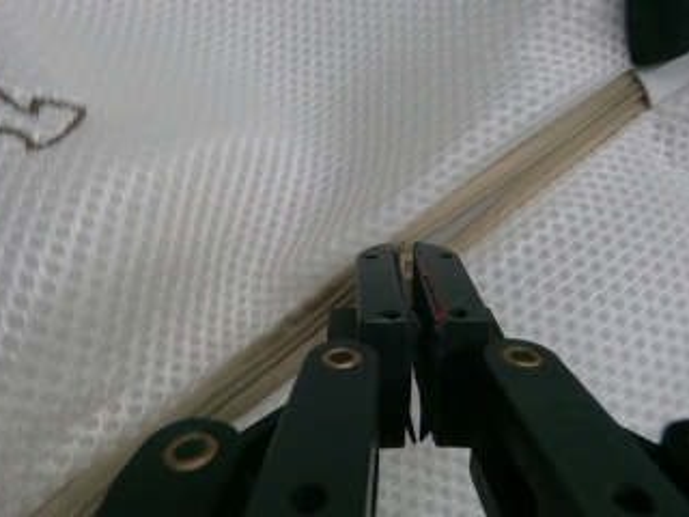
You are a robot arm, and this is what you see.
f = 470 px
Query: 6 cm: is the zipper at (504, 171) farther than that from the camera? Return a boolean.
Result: True
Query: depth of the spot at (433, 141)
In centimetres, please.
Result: Somewhere near 12.7 cm.
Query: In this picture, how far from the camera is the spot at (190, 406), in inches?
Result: It's roughly 4.0 in from the lens.
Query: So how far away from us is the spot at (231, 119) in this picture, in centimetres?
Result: I'd say 14.9 cm.
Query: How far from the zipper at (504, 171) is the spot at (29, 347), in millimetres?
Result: Roughly 117 mm.
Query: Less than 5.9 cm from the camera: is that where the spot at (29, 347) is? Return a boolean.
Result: False
